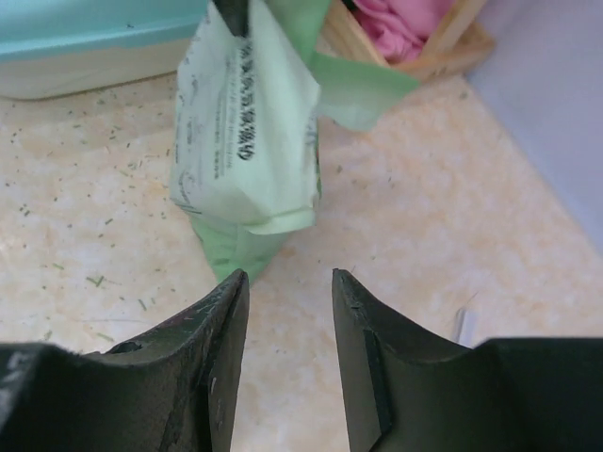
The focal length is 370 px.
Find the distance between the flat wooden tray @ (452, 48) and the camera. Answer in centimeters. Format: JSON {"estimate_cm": 54.4}
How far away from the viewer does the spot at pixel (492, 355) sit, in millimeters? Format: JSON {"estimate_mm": 37}
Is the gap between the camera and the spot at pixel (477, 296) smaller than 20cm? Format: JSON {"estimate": false}
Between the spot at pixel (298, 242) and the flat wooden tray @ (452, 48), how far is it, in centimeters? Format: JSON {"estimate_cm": 38.4}
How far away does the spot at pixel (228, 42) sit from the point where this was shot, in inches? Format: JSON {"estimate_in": 10.5}
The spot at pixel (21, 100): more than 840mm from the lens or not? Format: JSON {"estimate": false}
